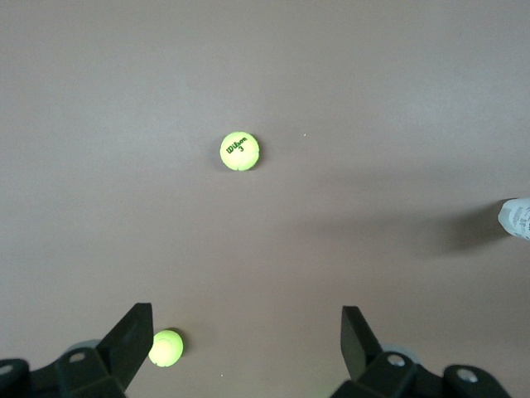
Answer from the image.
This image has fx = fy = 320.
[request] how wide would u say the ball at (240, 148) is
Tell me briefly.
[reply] About 6.6cm, judging by the image.
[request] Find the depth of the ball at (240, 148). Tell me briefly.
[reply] The ball at (240, 148) sits about 54.9cm away.
